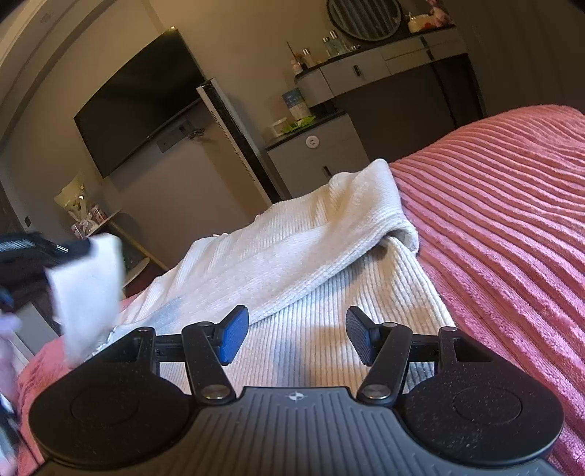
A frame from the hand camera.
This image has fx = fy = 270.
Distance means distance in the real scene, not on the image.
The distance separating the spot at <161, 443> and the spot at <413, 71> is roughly one hundred seventy-eight centimetres.
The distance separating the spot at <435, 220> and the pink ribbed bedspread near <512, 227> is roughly six centimetres.
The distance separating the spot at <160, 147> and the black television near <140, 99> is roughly thirty-six centimetres.
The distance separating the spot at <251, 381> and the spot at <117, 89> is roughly one hundred ninety centimetres.
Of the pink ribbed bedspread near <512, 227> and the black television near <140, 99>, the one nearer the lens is the pink ribbed bedspread.
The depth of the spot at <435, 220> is twenty centimetres.
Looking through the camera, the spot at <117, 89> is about one hundred twenty-three centimetres away.
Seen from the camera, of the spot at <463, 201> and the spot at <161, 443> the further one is the spot at <463, 201>.
